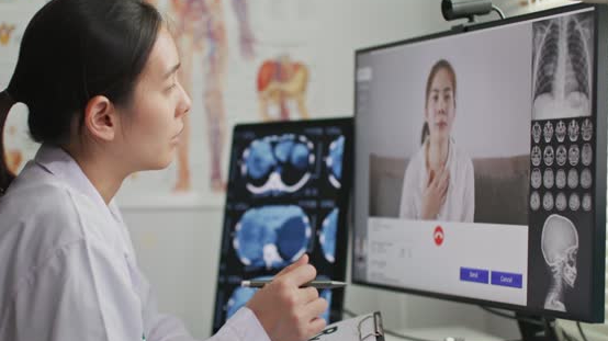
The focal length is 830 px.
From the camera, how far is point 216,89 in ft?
6.93

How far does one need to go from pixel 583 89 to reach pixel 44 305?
2.66ft

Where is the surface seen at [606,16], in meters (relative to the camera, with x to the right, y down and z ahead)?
(0.43, -0.22, 1.22)

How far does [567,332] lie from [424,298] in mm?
630

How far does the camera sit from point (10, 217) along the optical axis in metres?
0.98

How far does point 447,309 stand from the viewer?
2.24 m

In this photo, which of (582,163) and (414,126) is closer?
(582,163)

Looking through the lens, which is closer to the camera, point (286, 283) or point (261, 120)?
point (286, 283)

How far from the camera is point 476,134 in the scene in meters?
1.40

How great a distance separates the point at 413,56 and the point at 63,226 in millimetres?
786

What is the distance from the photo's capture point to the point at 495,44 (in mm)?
1371

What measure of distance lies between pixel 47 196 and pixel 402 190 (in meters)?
0.73

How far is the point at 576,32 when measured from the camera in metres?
1.24

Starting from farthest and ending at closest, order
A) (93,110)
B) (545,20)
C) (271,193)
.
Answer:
(271,193)
(545,20)
(93,110)

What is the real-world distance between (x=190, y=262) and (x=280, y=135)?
1.67ft

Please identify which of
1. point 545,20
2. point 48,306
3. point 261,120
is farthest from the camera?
point 261,120

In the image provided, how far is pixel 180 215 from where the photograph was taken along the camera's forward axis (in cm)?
211

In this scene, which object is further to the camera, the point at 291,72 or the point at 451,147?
the point at 291,72

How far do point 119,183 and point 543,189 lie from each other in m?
0.64

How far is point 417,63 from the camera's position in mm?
1506

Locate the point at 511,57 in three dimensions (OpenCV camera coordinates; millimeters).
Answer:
(331, -180, 1345)

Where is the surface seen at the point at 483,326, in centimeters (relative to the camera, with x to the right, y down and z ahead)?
(45, 40, 212)

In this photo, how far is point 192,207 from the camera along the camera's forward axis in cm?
211
